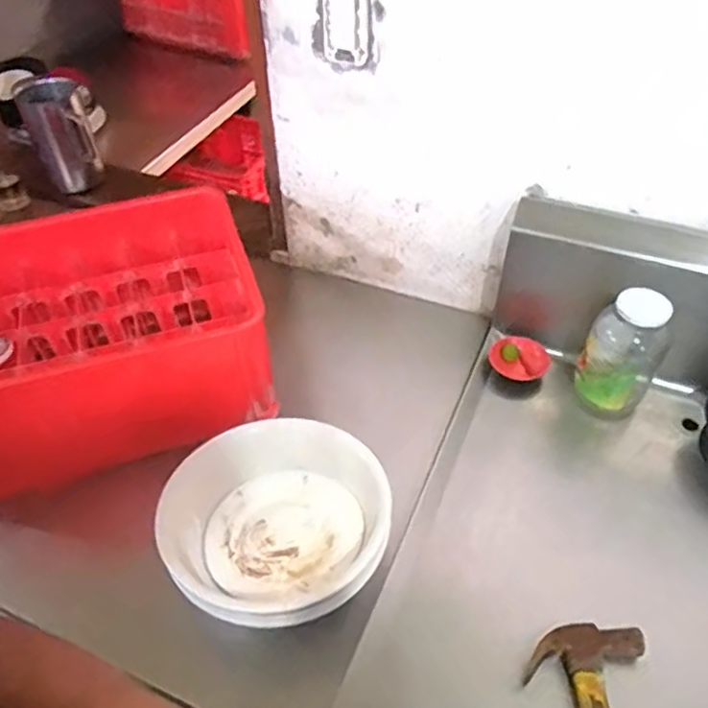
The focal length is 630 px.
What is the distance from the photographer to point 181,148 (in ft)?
5.87

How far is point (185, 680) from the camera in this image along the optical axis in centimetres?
71.4

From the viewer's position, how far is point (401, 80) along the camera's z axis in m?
0.91

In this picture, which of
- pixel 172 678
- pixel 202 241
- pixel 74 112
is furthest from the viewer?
pixel 74 112

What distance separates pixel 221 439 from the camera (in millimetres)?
835

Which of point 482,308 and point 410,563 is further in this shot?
point 482,308

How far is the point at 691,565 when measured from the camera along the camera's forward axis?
75.4 centimetres

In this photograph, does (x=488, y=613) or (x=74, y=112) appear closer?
(x=488, y=613)

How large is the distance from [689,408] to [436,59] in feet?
1.98

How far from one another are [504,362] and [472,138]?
0.34 metres

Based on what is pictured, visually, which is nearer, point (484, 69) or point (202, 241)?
point (484, 69)

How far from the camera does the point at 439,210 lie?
3.350 ft

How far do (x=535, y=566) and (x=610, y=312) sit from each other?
1.138 feet

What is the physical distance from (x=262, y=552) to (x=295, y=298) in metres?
0.57

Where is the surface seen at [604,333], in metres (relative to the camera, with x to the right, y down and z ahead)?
(0.339, -0.028, 0.856)

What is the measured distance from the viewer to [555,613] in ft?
2.32

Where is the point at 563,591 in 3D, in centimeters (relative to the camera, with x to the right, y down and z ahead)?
(24.1, 27.3, 72.9)

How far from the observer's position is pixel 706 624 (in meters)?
0.72

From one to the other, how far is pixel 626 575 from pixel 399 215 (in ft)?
2.05

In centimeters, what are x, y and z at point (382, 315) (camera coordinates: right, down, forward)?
(5.0, -6.9, 112.8)

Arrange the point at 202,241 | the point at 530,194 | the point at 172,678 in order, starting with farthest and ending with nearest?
1. the point at 202,241
2. the point at 530,194
3. the point at 172,678

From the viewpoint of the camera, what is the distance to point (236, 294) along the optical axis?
94.5cm

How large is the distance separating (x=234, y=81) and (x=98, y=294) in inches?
65.26
